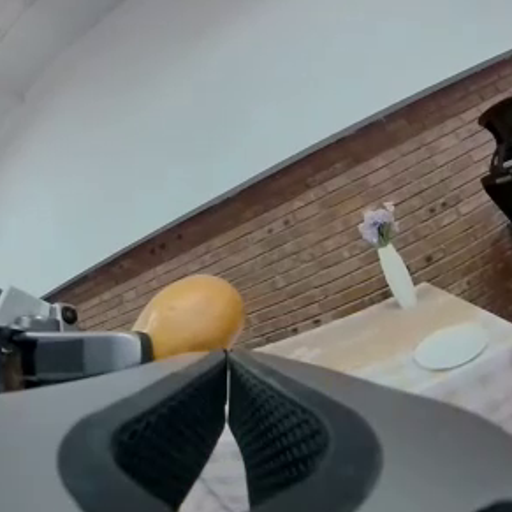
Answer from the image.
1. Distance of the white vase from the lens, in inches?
29.7
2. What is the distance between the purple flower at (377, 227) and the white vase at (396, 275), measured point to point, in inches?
6.6
